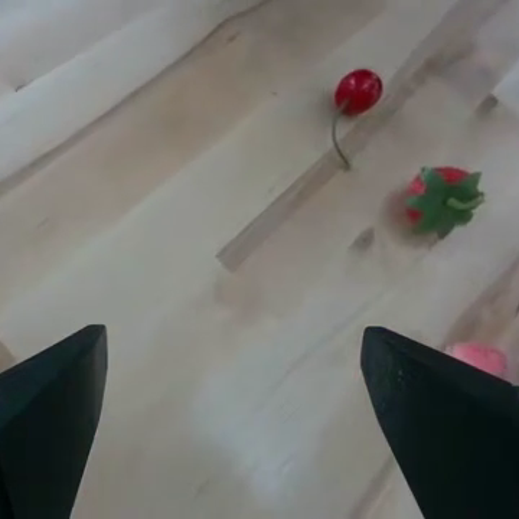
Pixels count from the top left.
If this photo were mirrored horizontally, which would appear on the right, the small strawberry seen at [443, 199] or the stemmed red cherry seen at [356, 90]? The stemmed red cherry
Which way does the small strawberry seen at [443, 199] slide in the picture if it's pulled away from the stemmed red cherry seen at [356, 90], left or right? Right
